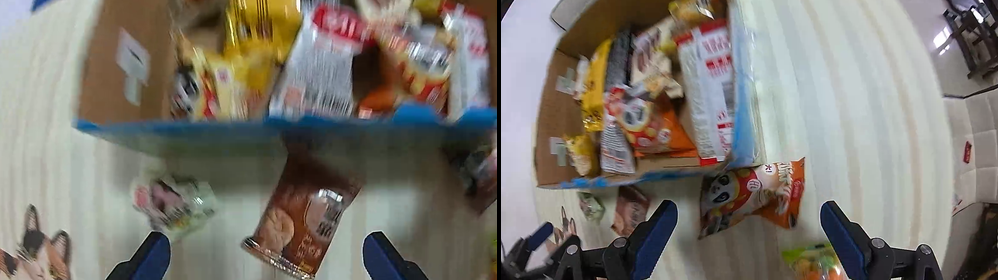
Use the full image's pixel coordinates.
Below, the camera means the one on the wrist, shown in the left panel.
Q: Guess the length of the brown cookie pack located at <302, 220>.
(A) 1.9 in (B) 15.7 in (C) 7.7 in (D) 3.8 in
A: (D)
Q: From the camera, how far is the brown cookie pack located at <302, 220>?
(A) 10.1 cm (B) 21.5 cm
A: (B)
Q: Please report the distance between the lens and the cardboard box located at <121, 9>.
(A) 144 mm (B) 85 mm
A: (A)
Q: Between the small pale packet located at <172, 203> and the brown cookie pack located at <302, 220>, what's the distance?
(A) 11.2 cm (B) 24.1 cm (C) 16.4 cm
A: (A)
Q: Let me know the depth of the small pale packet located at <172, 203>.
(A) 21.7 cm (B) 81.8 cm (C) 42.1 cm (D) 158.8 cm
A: (A)
